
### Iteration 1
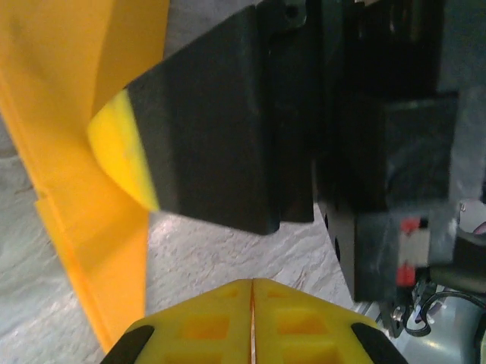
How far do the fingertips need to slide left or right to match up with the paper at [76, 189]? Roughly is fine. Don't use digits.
six centimetres to the left

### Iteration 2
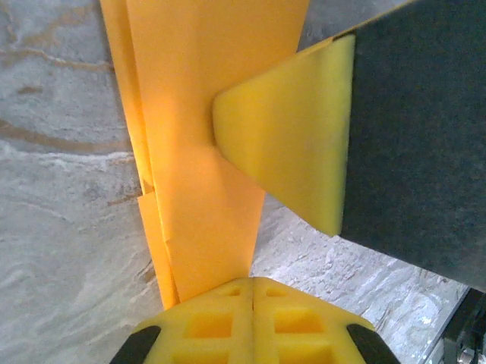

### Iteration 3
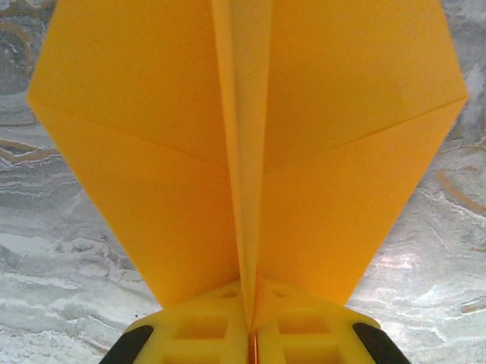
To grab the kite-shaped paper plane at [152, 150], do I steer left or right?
left

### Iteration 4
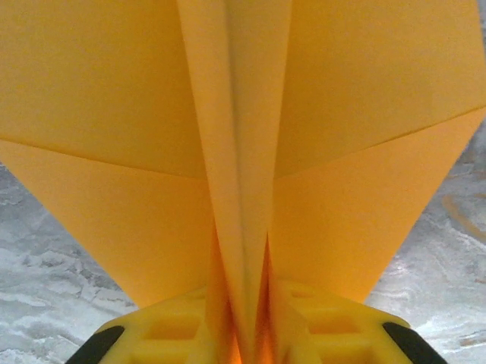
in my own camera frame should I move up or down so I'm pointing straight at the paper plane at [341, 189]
up
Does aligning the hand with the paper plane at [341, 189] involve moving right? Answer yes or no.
yes
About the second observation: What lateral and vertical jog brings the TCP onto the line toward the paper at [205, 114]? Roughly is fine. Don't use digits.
one centimetre to the left, then five centimetres up
